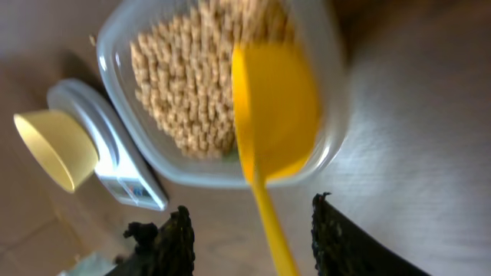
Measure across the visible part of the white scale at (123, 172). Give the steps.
Real size ≈ 22.6 cm
Edge pixels: (61, 80), (152, 208)
Size in the image = √((152 − 61)² + (208 − 80)²) = 157 px
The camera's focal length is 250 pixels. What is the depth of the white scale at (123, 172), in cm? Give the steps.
Depth = focal length × real size ÷ size in the image = 250 × 22.6 ÷ 157 = 36.0 cm
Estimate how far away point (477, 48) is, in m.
0.121
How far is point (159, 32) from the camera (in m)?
0.156
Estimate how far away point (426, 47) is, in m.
0.131
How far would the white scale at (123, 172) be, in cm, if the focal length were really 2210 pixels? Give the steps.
Depth = focal length × real size ÷ size in the image = 2210 × 22.6 ÷ 157 = 318.1 cm
